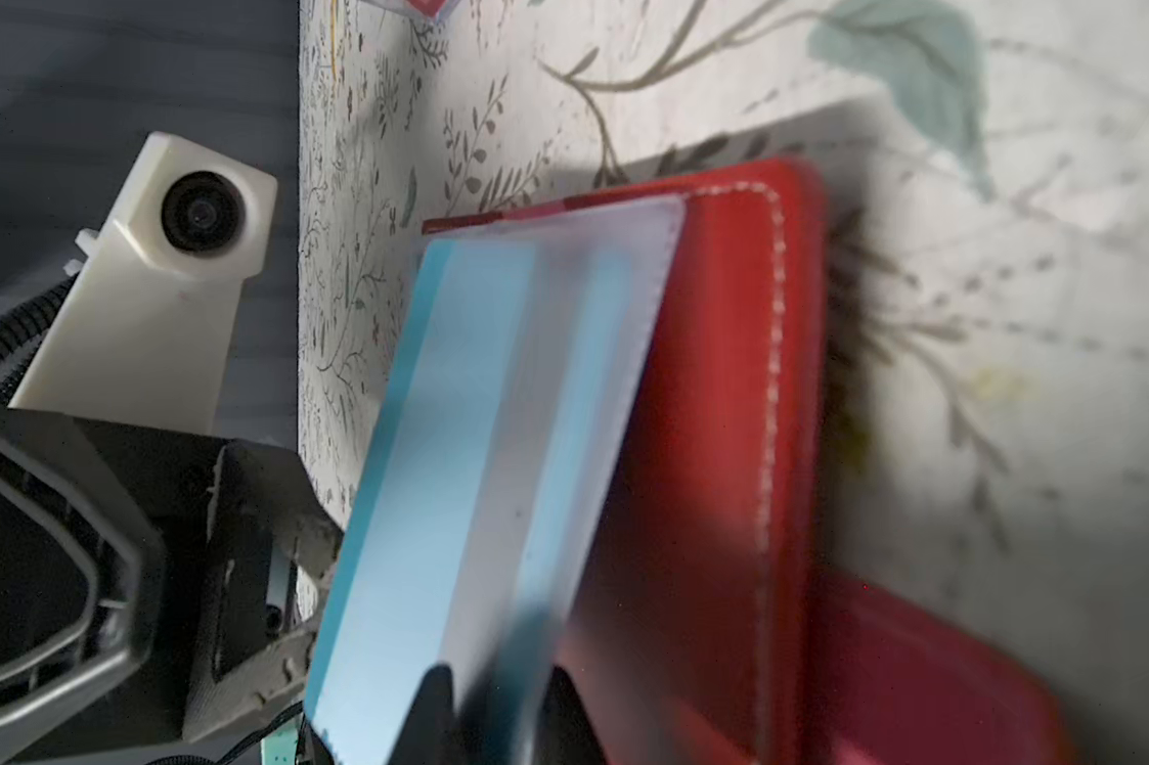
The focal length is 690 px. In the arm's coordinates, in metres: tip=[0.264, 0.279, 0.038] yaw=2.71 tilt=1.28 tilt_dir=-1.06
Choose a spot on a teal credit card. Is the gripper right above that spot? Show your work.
Teal credit card: at (523, 346)
Going straight down, the gripper lands at: (603, 685)
Gap right in the picture ~ -0.014 m
Gap up in the picture ~ 0.047 m
Picture right, in the arm's axes = (cos(yaw), sin(yaw)) = (cos(2.71), sin(2.71)) = (-0.908, 0.418)
Picture up, in the arm's axes = (-sin(yaw), cos(yaw)) = (-0.418, -0.908)
Move = gap right * picture right + gap up * picture up = -0.014 * (-0.908, 0.418) + 0.047 * (-0.418, -0.908) = (-0.007, -0.049) m
New position = tip + move = (0.264, 0.279) + (-0.007, -0.049) = (0.257, 0.230) m
Distance to move = sqrt((-0.007)**2 + (-0.049)**2) = 0.049 m
Lined up (within 0.02 m)? 0.049 >= 0.02, so no
